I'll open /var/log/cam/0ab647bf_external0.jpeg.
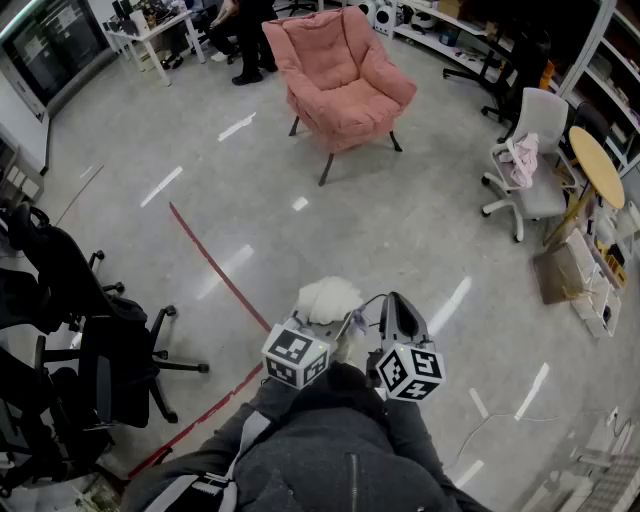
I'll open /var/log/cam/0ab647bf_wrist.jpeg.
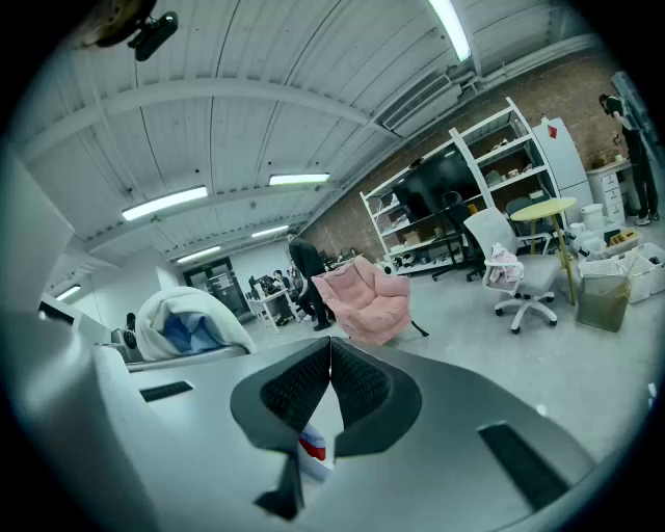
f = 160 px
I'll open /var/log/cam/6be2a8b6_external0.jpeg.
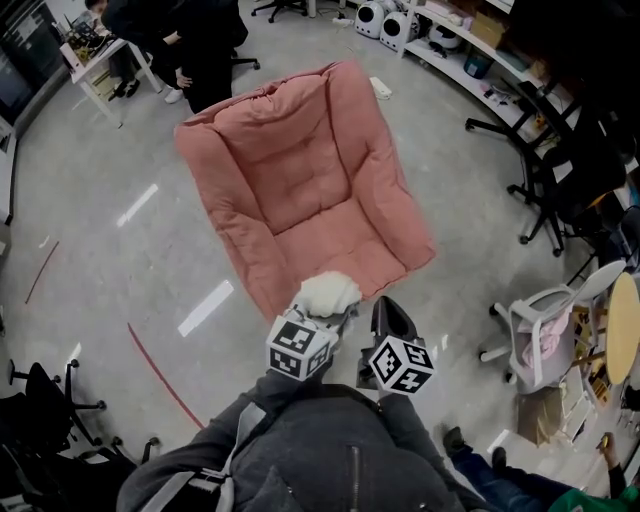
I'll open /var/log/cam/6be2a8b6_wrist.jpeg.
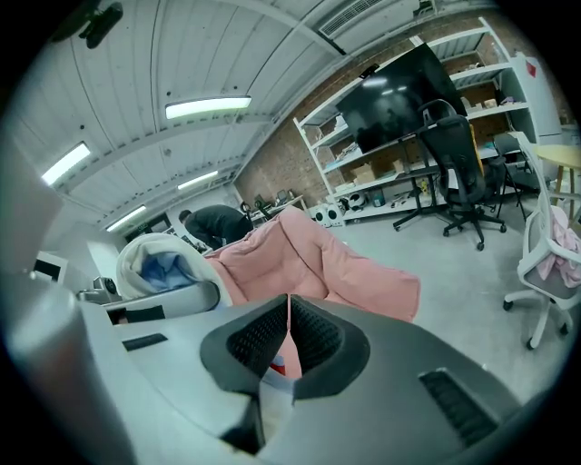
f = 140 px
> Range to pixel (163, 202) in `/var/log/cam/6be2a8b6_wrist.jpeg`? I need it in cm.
About 338 centimeters
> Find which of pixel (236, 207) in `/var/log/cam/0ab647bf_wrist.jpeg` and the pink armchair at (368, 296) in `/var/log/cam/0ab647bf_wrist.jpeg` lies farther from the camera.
Pixel (236, 207) in `/var/log/cam/0ab647bf_wrist.jpeg`
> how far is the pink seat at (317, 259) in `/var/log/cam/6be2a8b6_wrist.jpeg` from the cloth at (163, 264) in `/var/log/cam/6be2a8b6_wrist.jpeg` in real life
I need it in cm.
About 61 centimeters
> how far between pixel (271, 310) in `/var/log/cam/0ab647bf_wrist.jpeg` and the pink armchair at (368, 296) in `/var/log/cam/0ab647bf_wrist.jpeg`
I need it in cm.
About 291 centimeters
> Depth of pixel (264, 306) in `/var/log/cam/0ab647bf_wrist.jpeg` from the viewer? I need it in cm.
About 282 centimeters
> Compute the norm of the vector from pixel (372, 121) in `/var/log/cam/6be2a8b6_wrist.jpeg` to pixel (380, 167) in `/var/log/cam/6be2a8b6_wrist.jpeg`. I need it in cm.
About 91 centimeters
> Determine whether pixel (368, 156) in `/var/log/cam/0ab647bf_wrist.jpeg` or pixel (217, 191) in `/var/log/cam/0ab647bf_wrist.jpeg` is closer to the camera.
Pixel (217, 191) in `/var/log/cam/0ab647bf_wrist.jpeg`
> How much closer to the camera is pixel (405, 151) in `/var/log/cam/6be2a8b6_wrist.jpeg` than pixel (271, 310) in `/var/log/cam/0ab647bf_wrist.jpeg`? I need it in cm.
246 centimeters
